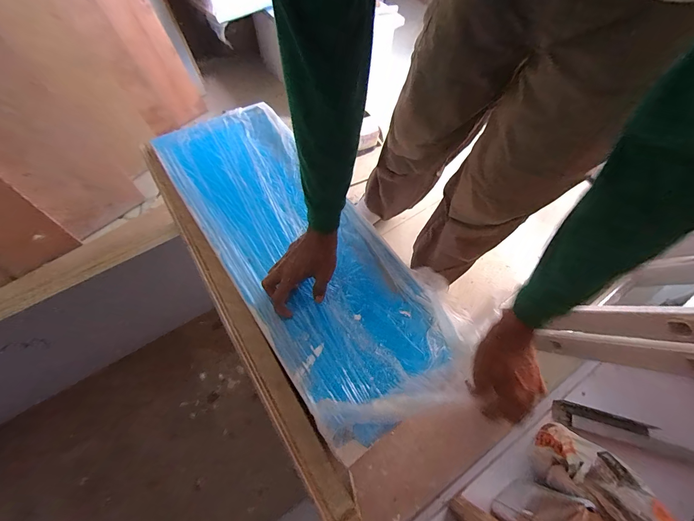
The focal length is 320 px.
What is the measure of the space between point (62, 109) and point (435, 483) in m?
1.54

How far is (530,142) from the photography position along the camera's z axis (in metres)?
0.52

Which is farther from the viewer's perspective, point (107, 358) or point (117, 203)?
point (117, 203)

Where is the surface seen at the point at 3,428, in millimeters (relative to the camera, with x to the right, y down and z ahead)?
(-899, 439, 841)

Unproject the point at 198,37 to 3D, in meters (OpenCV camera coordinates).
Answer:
(-0.650, -0.977, 1.409)

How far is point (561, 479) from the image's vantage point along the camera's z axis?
2.192 feet

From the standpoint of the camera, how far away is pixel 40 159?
964mm

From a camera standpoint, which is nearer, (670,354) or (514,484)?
(670,354)

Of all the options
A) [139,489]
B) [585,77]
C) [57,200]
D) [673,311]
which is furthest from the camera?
[57,200]

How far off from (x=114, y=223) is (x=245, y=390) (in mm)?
754

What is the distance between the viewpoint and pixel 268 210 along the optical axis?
0.69 m

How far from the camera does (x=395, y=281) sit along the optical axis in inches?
24.99

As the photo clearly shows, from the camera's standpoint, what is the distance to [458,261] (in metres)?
0.89

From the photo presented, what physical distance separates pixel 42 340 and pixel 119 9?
112.5 centimetres

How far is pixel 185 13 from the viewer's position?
134.0cm

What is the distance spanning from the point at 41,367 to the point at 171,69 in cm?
115.1

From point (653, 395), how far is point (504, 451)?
17.61 inches

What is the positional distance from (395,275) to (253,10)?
3.960 feet

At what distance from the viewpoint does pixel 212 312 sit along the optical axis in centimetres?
101.3

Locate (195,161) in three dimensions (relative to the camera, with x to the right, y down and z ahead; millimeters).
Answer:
(-351, -228, 742)

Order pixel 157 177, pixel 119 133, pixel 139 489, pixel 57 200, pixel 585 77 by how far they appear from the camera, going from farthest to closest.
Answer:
pixel 119 133
pixel 57 200
pixel 139 489
pixel 157 177
pixel 585 77

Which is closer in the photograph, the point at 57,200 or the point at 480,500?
the point at 480,500

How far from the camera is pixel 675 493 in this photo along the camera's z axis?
29.73 inches
